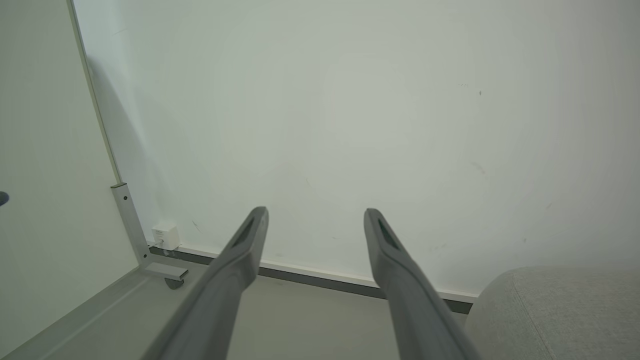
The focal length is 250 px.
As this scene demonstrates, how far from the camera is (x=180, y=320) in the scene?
60 millimetres

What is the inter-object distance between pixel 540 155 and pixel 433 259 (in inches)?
13.81

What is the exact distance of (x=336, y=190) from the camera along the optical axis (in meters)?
0.693

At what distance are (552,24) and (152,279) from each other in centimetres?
133.9

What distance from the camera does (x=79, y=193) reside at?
671 mm

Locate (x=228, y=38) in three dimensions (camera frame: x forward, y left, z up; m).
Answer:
(0.625, 0.236, 0.418)

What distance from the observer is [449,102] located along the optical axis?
527 mm

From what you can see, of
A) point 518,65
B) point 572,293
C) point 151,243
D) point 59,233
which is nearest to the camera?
point 572,293

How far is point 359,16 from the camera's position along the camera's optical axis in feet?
1.705

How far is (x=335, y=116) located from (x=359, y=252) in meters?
0.402

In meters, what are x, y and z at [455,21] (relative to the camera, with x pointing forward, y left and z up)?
(0.471, -0.271, 0.353)

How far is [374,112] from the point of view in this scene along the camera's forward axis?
0.585 meters

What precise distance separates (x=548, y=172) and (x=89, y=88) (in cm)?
120.8

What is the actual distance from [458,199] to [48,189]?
3.430 ft

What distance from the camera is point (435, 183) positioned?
1.971ft

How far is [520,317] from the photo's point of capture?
31.6cm

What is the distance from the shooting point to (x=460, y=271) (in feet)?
2.187

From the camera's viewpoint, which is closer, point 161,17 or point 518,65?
point 518,65

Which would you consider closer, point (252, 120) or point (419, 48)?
point (419, 48)

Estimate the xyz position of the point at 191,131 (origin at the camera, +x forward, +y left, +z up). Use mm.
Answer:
(775, 410, 216)

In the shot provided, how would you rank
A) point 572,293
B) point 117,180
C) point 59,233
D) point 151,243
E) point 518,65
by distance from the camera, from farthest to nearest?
point 151,243 → point 117,180 → point 59,233 → point 518,65 → point 572,293

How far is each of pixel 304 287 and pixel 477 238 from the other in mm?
549

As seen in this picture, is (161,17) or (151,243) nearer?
(161,17)
